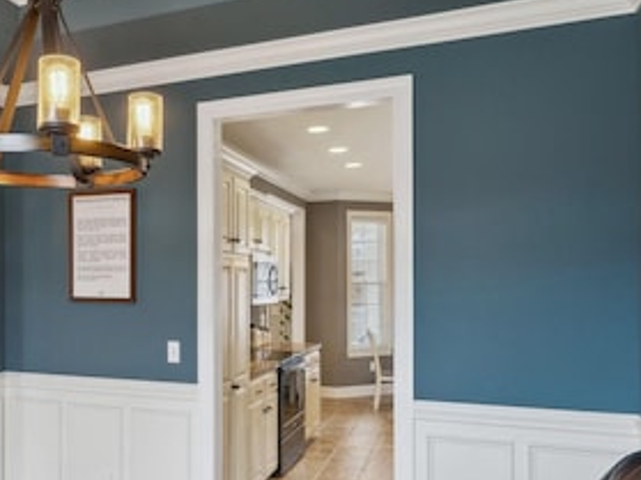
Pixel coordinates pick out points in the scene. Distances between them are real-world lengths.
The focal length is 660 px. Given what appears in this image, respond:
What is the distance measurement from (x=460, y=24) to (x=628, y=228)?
43.8 inches

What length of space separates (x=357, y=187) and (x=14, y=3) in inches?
243

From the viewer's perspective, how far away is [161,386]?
11.3 feet

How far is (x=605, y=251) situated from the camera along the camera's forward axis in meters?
3.02

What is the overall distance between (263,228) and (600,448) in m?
3.75

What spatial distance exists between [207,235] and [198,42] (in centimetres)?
95

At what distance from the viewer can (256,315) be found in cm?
561

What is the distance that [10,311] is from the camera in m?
3.68

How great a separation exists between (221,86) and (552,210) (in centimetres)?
168

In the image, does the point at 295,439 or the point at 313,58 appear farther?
the point at 295,439

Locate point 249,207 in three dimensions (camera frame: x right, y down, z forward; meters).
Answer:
(-0.60, -0.25, 5.36)

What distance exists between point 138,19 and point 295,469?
3.76 metres

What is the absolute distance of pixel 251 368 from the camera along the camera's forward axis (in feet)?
15.0

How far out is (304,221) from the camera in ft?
30.3

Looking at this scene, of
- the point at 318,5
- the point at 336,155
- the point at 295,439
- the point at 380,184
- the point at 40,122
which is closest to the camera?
the point at 40,122

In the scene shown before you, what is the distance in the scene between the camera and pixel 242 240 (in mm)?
4904

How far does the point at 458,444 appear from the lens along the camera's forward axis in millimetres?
3064

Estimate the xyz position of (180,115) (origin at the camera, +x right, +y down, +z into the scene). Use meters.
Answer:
(-0.77, -0.66, 3.57)

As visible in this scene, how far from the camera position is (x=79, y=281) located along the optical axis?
3.58 m

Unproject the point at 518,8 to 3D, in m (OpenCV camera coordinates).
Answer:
(0.78, -0.95, 3.13)

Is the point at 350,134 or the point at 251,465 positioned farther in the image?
the point at 350,134

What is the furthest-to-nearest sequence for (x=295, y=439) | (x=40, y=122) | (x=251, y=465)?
(x=295, y=439), (x=251, y=465), (x=40, y=122)

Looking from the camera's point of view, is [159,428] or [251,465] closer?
[159,428]
